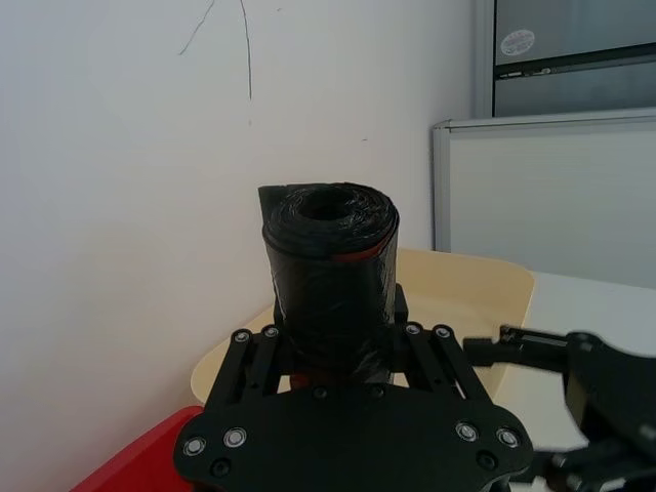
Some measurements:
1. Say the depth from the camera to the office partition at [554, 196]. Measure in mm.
810 millimetres
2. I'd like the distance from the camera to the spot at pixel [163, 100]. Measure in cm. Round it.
32 centimetres
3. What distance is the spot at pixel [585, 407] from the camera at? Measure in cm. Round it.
18 centimetres
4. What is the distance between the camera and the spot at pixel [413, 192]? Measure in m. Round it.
0.82 metres
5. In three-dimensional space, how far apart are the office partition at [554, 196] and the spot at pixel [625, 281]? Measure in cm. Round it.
22 centimetres
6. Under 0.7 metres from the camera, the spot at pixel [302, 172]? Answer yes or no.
Yes
